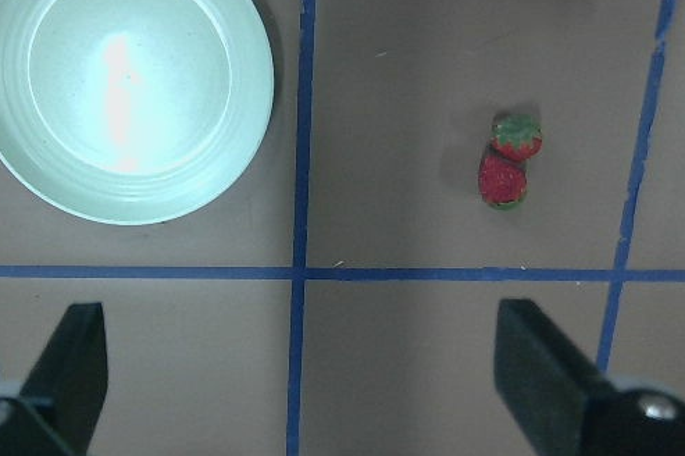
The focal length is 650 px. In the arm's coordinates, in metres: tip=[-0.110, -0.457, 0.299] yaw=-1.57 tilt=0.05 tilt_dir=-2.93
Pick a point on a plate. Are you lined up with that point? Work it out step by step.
Plate: at (122, 57)
Where the gripper would land: (274, 106)
Gap right in the picture ~ -0.101 m
Gap up in the picture ~ 0.031 m
Picture right, in the arm's axes = (cos(yaw), sin(yaw)) = (cos(-1.57), sin(-1.57)) = (0.001, -1.000)
Picture up, in the arm's axes = (-sin(yaw), cos(yaw)) = (1.000, 0.001)
Move = gap right * picture right + gap up * picture up = -0.101 * (0.001, -1.000) + 0.031 * (1.000, 0.001) = (0.031, 0.101) m
Target = tip + move = (-0.110, -0.457) + (0.031, 0.101) = (-0.079, -0.356) m
Length of the move = sqrt(0.031**2 + 0.101**2) = 0.106 m
Lined up (within 0.02 m)? 0.106 >= 0.02, so no
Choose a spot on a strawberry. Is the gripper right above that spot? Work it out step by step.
Strawberry: at (514, 131)
Where the gripper would land: (274, 106)
Gap right in the picture ~ 0.160 m
Gap up in the picture ~ -0.019 m
Picture right, in the arm's axes = (cos(yaw), sin(yaw)) = (cos(-1.57), sin(-1.57)) = (0.001, -1.000)
Picture up, in the arm's axes = (-sin(yaw), cos(yaw)) = (1.000, 0.001)
Move = gap right * picture right + gap up * picture up = 0.160 * (0.001, -1.000) + (-0.019) * (1.000, 0.001) = (-0.019, -0.160) m
Target = tip + move = (-0.110, -0.457) + (-0.019, -0.160) = (-0.129, -0.617) m
Length of the move = sqrt((-0.019)**2 + (-0.160)**2) = 0.161 m
Lined up (within 0.02 m)? 0.161 >= 0.02, so no
